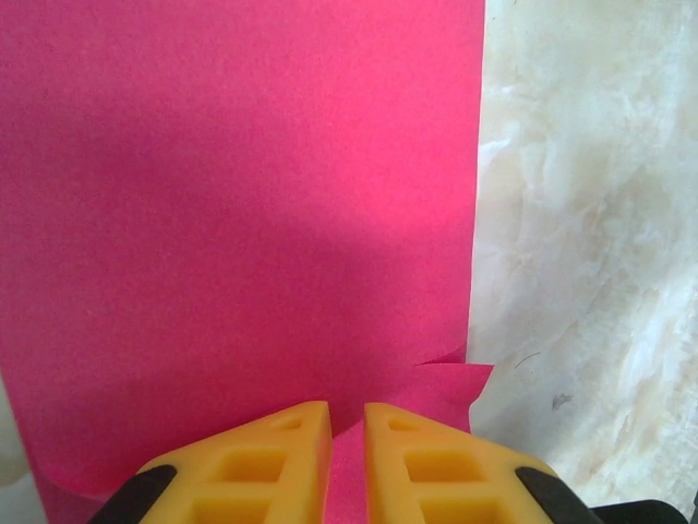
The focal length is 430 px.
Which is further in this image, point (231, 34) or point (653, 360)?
point (653, 360)

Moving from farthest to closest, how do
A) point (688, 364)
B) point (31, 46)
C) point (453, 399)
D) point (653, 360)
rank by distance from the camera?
1. point (688, 364)
2. point (653, 360)
3. point (453, 399)
4. point (31, 46)

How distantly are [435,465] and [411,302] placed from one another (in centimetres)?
3.7

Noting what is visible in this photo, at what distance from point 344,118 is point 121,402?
2.41 inches

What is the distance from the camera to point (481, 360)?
0.404 feet

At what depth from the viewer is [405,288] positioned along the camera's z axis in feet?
0.320

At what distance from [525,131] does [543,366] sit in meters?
0.079

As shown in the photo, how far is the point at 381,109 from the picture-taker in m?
0.083

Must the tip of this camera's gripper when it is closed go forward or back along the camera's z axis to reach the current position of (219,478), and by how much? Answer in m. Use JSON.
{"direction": "back", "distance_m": 0.026}

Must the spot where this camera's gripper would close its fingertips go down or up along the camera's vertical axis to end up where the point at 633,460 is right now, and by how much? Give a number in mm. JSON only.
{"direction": "down", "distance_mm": 67}

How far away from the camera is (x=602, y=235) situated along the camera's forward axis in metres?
0.148

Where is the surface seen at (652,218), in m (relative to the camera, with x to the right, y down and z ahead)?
(0.124, -0.019, 0.169)

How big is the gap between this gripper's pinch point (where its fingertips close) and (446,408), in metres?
0.036

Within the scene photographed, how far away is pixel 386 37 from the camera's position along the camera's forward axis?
81 mm

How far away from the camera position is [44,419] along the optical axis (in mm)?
62

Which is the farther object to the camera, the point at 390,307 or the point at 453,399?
the point at 453,399

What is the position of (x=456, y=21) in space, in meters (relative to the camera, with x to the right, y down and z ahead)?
(0.024, -0.052, 0.090)

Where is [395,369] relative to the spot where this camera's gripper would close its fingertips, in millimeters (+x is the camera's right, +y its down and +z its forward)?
(12, -10, 7)

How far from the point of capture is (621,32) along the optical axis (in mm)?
127

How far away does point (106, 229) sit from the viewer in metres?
0.061

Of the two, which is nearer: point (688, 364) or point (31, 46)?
point (31, 46)

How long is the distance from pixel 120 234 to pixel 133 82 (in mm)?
21

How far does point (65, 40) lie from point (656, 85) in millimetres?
174

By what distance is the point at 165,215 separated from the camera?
0.065 metres

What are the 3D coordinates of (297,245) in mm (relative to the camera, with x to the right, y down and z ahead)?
(-8, -4, 79)

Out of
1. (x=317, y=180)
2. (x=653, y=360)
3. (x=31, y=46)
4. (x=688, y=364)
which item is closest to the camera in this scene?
(x=31, y=46)

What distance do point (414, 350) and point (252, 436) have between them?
4.5 centimetres
